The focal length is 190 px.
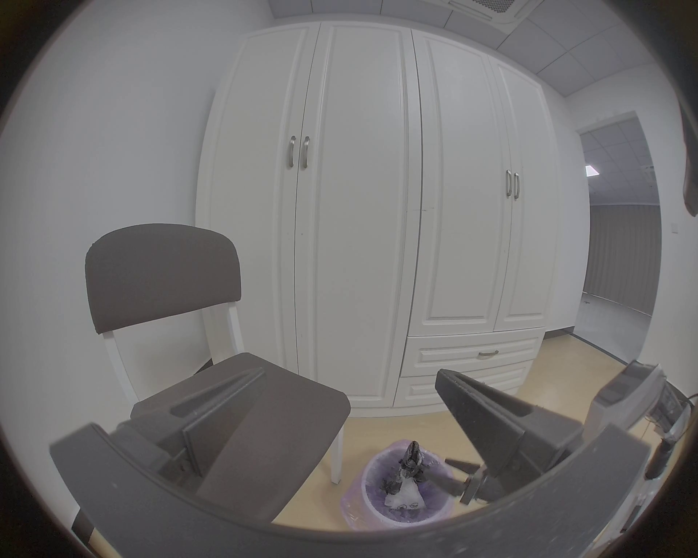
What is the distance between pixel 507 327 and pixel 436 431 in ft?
1.825

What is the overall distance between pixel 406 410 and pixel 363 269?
69.1 cm

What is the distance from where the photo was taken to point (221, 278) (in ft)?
1.451

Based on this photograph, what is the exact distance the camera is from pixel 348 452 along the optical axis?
0.572 m

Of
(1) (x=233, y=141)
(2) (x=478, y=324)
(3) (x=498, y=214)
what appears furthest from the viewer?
(2) (x=478, y=324)

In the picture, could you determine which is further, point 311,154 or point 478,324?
point 478,324

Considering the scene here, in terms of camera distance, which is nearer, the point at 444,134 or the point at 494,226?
the point at 444,134

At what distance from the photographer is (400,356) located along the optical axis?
66.9 cm

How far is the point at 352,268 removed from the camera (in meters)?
0.601

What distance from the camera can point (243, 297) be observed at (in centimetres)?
61.7

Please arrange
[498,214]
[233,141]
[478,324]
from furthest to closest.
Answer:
[478,324]
[498,214]
[233,141]

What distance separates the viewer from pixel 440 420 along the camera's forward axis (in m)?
0.701

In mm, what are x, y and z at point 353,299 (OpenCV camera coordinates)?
(16, 63, 621)

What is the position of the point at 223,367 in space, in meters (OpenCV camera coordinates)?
(-0.331, 0.232, 0.416)

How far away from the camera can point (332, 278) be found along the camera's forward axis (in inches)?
23.90

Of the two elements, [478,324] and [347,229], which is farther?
[478,324]

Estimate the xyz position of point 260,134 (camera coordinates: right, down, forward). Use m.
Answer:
(-0.299, -0.492, 0.505)

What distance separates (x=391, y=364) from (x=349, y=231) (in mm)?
511

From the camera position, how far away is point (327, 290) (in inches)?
24.19

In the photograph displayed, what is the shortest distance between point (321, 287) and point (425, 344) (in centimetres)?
43.8

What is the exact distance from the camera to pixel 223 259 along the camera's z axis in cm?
44.3

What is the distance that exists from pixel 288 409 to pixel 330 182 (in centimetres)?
61.0

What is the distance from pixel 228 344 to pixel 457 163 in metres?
1.090
